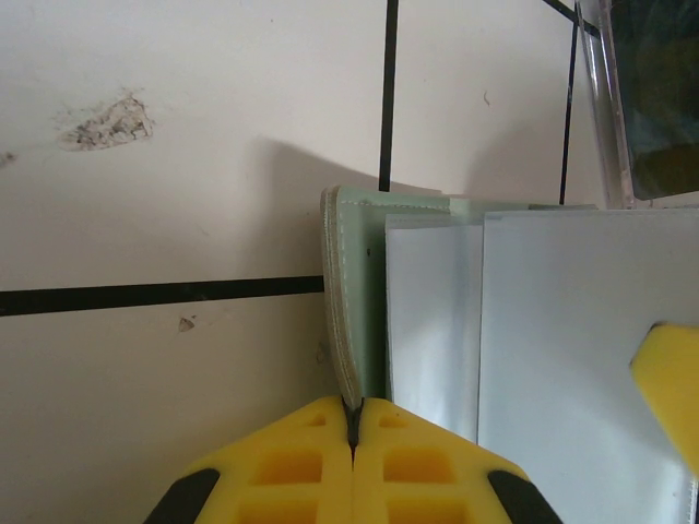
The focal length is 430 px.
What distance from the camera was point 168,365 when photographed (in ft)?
0.275

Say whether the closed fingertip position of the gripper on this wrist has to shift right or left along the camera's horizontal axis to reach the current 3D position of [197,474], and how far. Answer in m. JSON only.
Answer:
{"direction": "left", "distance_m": 0.023}

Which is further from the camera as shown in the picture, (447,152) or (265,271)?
(447,152)

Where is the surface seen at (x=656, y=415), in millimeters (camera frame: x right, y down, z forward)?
(66, 32, 91)

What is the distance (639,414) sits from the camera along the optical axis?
0.100 metres

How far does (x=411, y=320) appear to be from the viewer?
0.103 m

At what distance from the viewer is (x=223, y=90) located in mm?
86

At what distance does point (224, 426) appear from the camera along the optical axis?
92 millimetres

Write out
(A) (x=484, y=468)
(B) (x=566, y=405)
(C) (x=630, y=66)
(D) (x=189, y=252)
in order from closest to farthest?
(A) (x=484, y=468) → (D) (x=189, y=252) → (B) (x=566, y=405) → (C) (x=630, y=66)

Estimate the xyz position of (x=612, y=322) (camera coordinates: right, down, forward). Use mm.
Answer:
(63, 14, 101)

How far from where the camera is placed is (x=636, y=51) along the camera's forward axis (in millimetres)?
172

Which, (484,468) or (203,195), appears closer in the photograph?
(484,468)

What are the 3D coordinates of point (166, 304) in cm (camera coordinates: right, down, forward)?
(-3.5, 0.8, 8.3)

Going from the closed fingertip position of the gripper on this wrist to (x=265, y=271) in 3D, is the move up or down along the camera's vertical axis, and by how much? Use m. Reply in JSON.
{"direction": "up", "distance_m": 0.033}

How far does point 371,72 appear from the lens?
10.9 centimetres

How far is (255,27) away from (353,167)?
0.123 ft

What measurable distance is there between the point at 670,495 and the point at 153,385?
0.117 meters

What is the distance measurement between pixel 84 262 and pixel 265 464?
0.151 ft

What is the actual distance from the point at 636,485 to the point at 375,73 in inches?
4.69

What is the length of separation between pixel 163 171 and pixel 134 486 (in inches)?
2.36

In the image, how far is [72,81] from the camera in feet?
0.229

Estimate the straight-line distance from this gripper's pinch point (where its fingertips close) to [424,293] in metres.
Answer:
0.034

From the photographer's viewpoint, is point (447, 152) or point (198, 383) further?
point (447, 152)

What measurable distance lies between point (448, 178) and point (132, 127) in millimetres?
87

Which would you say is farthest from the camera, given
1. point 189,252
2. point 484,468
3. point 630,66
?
point 630,66

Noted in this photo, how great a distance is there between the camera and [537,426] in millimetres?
121

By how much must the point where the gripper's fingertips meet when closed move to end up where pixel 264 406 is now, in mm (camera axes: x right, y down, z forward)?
(-20, -2, 4)
